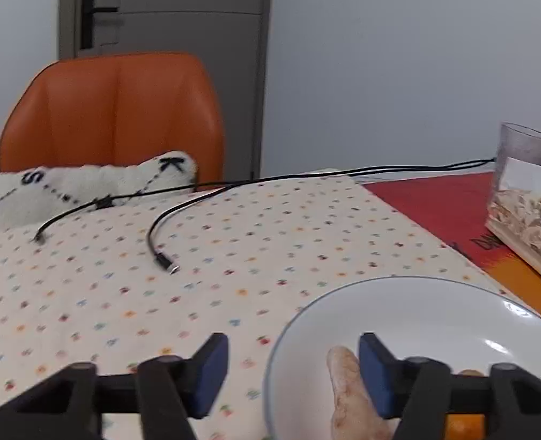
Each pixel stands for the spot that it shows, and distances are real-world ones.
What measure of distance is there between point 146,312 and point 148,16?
4.767ft

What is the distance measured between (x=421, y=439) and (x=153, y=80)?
2.629 ft

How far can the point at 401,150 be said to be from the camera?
107.4cm

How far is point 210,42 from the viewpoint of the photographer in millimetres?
1541

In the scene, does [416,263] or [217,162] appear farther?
[217,162]

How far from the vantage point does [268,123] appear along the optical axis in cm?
174.5

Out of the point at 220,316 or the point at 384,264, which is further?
the point at 384,264

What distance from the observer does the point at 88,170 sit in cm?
68.4

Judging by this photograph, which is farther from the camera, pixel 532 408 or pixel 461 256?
pixel 461 256

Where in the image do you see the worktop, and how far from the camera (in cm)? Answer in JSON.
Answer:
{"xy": [31, 291], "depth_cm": 29.0}

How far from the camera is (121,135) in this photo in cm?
77.1

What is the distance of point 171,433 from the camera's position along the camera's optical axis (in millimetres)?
65

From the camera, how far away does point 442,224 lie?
44.4cm

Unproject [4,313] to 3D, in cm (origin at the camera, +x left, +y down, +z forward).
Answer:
(21.5, 7.0, 26.1)

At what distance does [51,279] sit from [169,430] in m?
0.296

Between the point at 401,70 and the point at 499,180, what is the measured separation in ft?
2.250

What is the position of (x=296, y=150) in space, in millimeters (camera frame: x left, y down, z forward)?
(-103, -277, 1576)

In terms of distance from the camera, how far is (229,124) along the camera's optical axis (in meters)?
1.742
